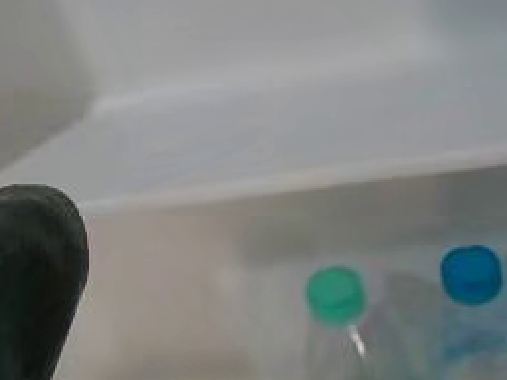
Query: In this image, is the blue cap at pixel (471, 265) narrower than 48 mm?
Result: yes
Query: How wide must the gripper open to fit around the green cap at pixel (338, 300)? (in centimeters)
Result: Probably around 3.0 cm.
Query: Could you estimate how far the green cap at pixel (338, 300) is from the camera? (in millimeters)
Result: Roughly 427 mm.
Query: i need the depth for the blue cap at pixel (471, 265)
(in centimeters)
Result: Its depth is about 41.1 cm.
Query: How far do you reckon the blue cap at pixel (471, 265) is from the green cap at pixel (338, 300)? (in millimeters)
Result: About 70 mm, straight-line.
